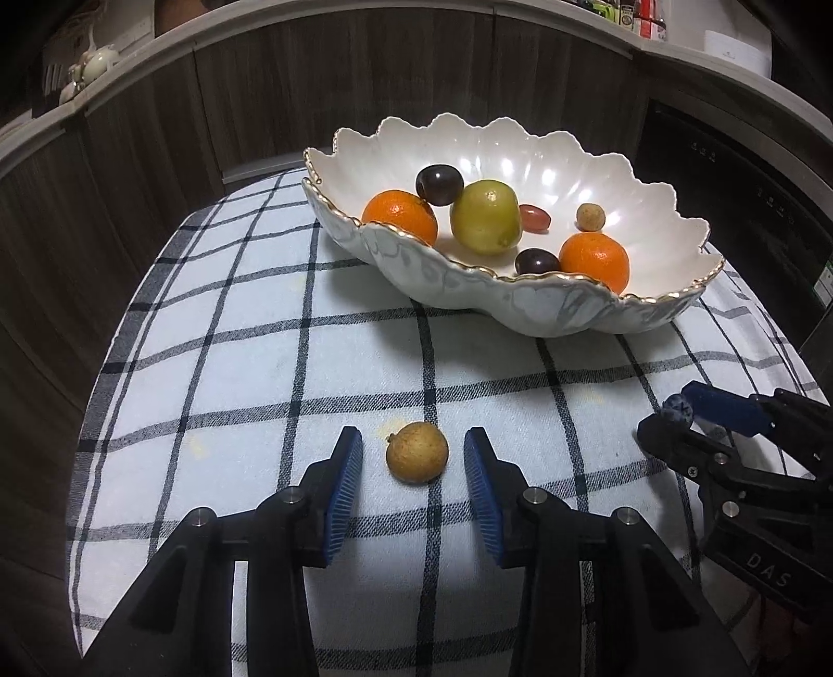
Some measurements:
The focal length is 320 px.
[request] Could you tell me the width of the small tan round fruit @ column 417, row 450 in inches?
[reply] 0.9
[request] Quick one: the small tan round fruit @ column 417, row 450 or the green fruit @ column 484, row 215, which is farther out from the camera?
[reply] green fruit
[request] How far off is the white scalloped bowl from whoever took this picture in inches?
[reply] 10.1
